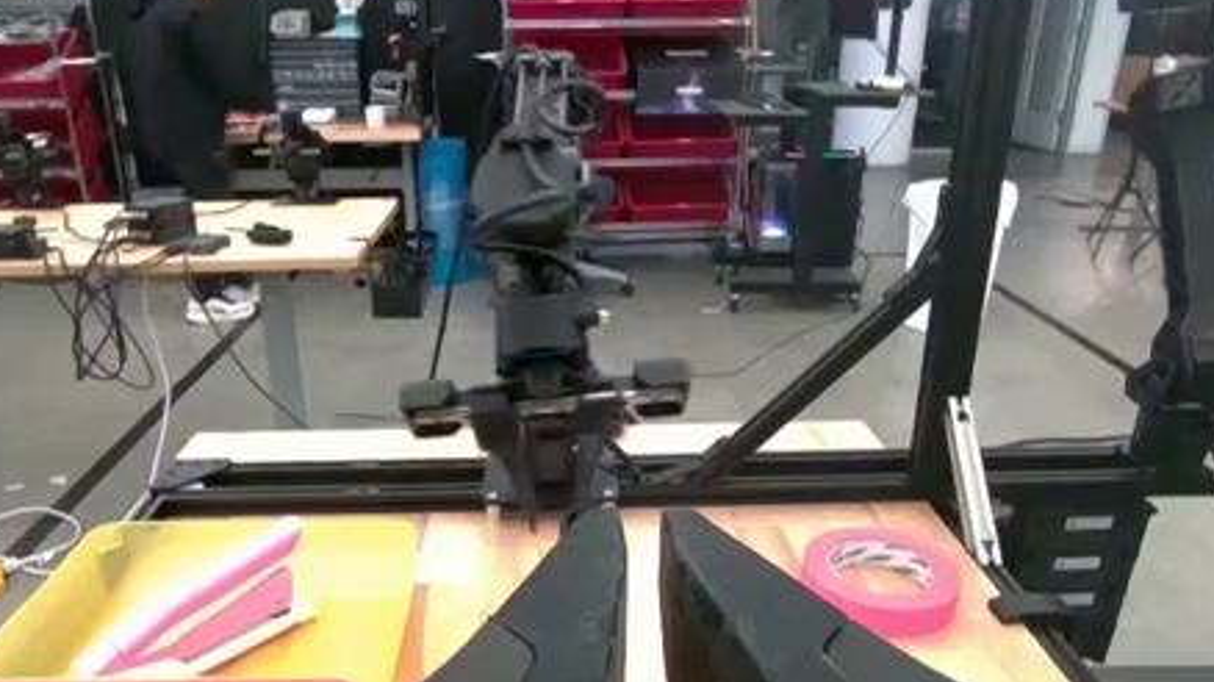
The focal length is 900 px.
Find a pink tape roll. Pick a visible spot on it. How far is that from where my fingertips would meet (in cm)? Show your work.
Where the fingertips would meet: at (647, 556), depth ≈ 11.0 cm
Pink tape roll: at (899, 614), depth ≈ 66.3 cm
Forward = object depth − fingertip depth = 66.3 − 11.0 = 55.3 cm
Right of the fingertips ≈ 23.8 cm
Down from the fingertips ≈ 14.0 cm
Total distance = √(forward² + right² + down²) = √(55.3² + 23.8² + 14.0²) = 61.8 cm
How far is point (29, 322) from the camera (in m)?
3.974
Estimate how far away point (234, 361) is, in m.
3.432
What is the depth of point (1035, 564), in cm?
86.1
